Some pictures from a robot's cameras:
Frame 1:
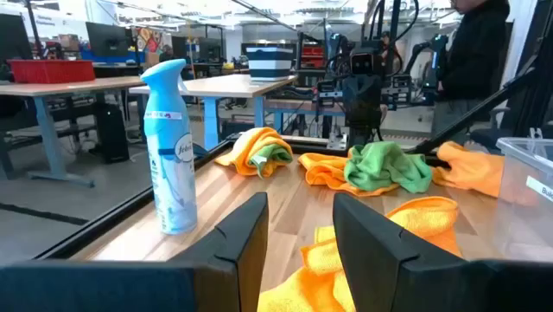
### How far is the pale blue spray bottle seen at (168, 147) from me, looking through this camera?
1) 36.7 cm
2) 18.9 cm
1)

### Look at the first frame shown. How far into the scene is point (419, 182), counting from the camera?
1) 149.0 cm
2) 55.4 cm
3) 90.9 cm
2)

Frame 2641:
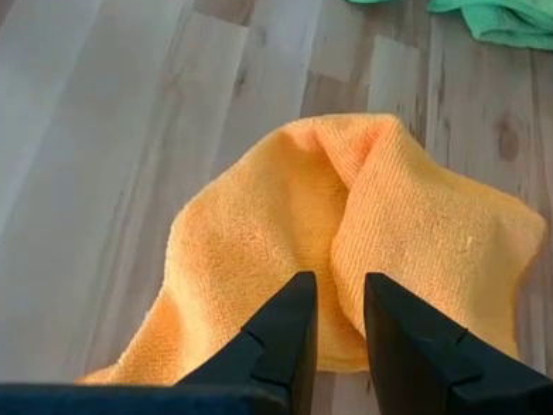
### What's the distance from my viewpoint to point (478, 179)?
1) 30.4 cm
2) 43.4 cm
1)

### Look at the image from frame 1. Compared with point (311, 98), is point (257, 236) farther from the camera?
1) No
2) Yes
1)

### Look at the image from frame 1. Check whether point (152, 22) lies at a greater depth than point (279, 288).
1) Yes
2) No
1)

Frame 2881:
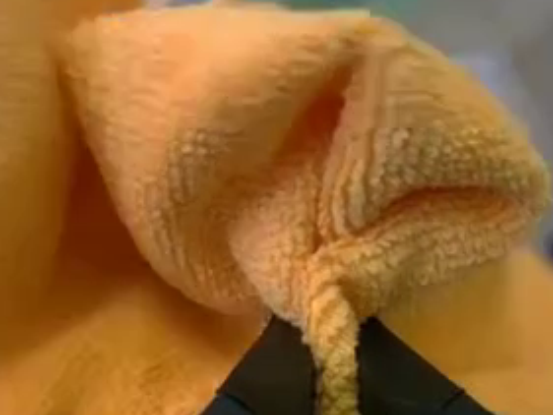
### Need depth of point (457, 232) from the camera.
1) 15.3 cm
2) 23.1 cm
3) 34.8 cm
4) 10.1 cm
4)

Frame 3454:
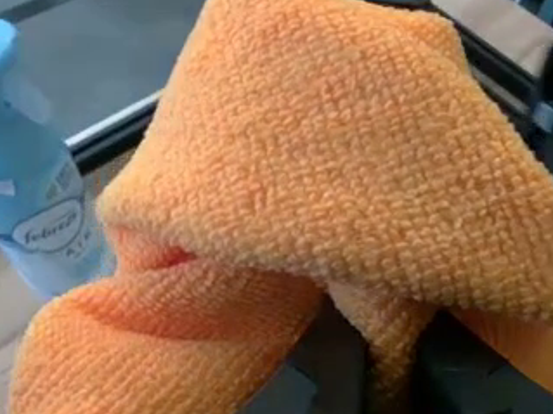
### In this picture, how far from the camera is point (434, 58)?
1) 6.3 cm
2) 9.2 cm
2)

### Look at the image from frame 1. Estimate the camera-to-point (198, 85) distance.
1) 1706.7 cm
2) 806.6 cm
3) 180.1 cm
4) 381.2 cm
3)

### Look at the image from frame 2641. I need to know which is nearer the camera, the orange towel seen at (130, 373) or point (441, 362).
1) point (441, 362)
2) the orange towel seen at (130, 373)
1)

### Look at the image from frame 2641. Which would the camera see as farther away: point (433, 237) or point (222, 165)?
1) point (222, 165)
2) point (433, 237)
1)

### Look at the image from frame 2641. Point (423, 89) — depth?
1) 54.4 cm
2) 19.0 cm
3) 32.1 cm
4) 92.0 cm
3)

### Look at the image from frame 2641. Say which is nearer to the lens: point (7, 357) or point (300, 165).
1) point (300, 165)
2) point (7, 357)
2)

